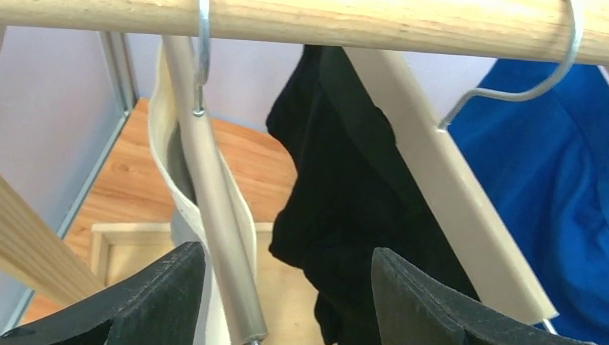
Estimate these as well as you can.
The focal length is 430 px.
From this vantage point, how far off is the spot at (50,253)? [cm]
33.9 centimetres
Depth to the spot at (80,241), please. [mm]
625 millimetres
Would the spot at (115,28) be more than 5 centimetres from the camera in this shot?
Yep
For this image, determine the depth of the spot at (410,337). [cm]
10.1 centimetres
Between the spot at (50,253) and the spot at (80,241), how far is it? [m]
0.316 metres
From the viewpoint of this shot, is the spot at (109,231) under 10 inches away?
Nope
